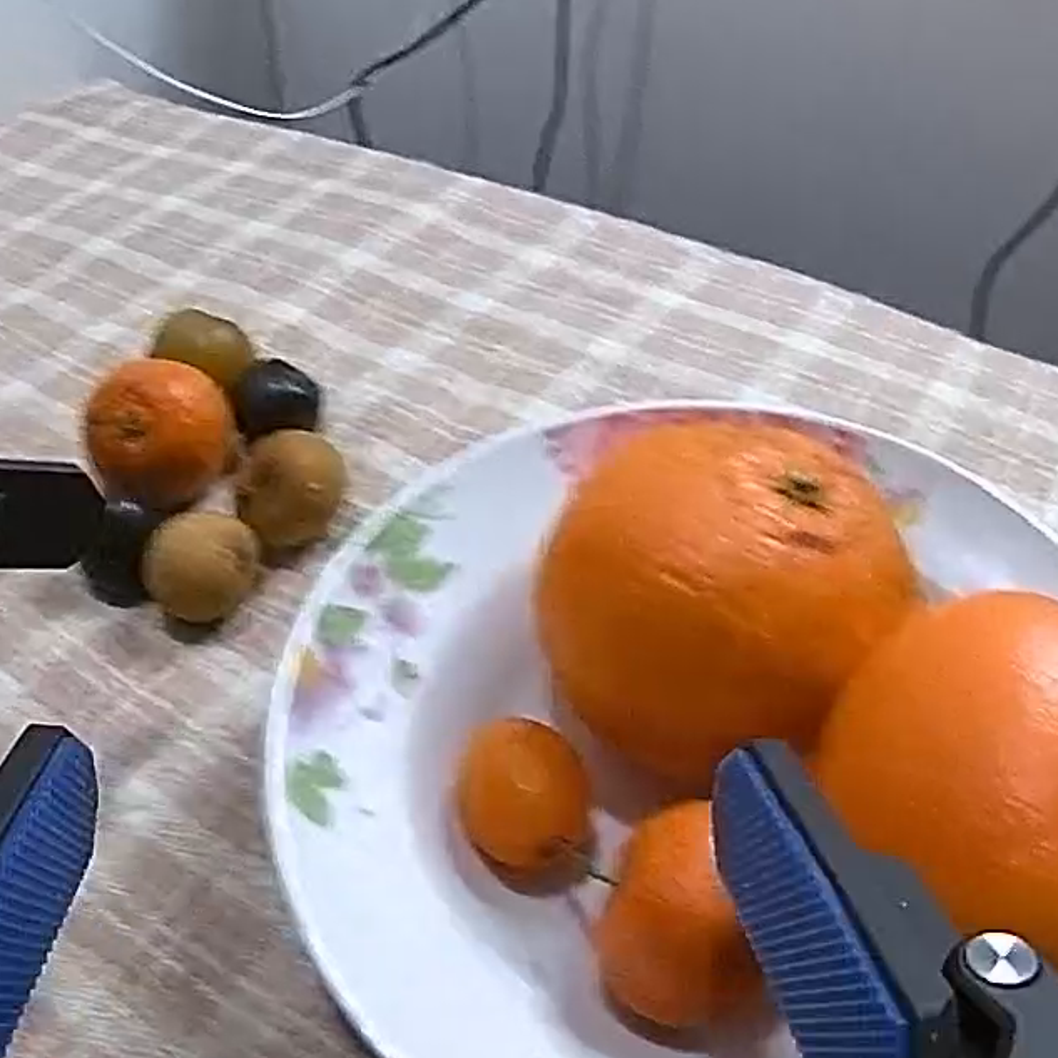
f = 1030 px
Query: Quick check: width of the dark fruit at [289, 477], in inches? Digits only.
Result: 1.0
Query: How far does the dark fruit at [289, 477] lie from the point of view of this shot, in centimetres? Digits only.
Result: 24.3
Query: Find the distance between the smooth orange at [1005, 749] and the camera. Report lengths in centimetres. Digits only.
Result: 11.3
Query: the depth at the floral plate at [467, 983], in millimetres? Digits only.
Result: 149
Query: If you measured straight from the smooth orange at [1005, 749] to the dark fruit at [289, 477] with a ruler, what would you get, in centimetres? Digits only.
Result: 17.0
